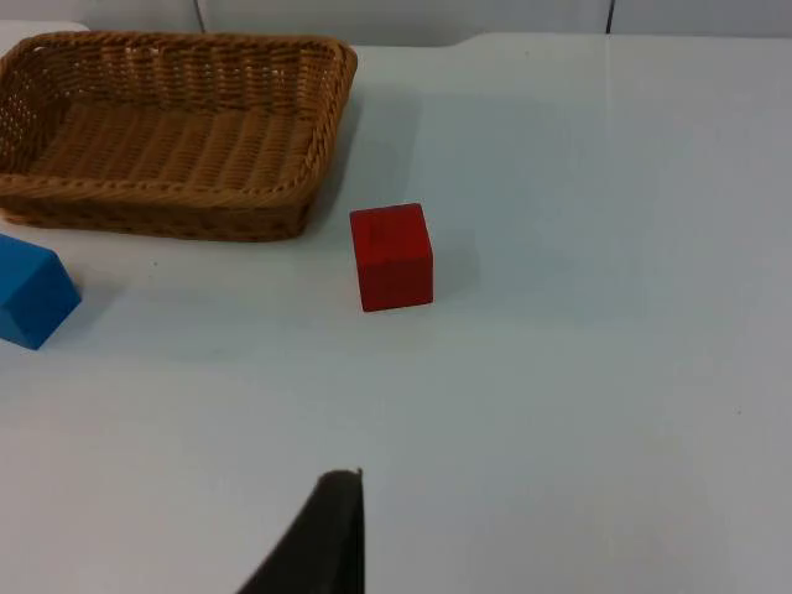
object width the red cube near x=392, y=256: 48 millimetres.
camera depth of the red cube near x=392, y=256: 473 millimetres.
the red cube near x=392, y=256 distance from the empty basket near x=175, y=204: 151 millimetres.
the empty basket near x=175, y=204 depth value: 501 millimetres.
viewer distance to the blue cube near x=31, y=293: 482 millimetres.
